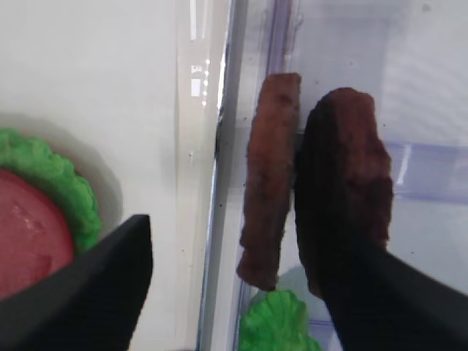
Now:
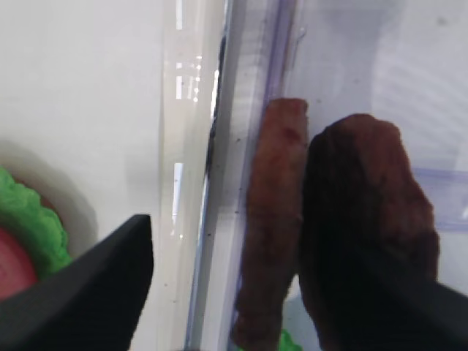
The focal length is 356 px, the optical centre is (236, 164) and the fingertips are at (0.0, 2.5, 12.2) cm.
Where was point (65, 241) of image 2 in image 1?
[95, 205]
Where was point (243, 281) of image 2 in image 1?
[246, 219]
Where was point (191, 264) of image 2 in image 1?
[205, 232]
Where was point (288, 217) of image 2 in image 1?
[280, 163]
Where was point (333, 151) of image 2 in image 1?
[320, 120]
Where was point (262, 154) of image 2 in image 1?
[260, 116]
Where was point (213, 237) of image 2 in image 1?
[225, 208]
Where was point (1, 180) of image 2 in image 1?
[41, 151]
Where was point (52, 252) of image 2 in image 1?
[84, 215]
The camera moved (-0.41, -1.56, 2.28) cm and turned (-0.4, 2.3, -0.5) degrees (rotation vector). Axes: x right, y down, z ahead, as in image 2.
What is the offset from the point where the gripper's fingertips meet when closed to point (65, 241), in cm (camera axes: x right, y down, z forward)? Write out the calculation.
In image 1: (95, 205)
Lens distortion: small
Without the rotation = (95, 205) rotated by (0.4, -2.3, 0.5) degrees = (78, 202)
Disparity in y = 202 − 241 = -39 px
Pixels from centre = 202 − 164 = 38 px
Depth = (focal length × move down − pixels from centre × move ahead) / disparity = (356 × (-1.56) − 38 × 2.28) / (-39) = (-555.36 − 86.64) / (-39) = -642 / (-39) = 16.5 cm
Right of the camera = (x − centre x) × depth / focal length = (65 − 236) × 16.5 / 356 = -7.9 cm
Down from the camera = (y − centre y) × depth / focal length = (241 − 164) × 16.5 / 356 = 3.6 cm
From the fingertips = (right, down, depth) − fingertips = (-7.9, 3.6, 16.5) − (0.0, 2.5, 12.2) = (-7.9, 1.1, 4.3) cm
Would closing now pinch that exact spot? no
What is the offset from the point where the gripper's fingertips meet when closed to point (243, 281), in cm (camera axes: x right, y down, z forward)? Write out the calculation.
In image 1: (246, 219)
Lens distortion: small
Without the rotation = (246, 219) rotated by (0.4, -2.3, 0.5) degrees = (231, 216)
Disparity in y = 216 − 281 = -65 px
Pixels from centre = 216 − 164 = 52 px
Depth = (focal length × move down − pixels from centre × move ahead) / disparity = (356 × (-1.56) − 52 × 2.28) / (-65) = (-555.36 − 118.56) / (-65) = -673.92 / (-65) = 10.4 cm
Right of the camera = (x − centre x) × depth / focal length = (243 − 236) × 10.4 / 356 = 0.2 cm
Down from the camera = (y − centre y) × depth / focal length = (281 − 164) × 10.4 / 356 = 3.4 cm
From the fingertips = (right, down, depth) − fingertips = (0.2, 3.4, 10.4) − (0.0, 2.5, 12.2) = (0.2, 0.9, -1.8) cm
Would closing now pinch that exact spot? yes
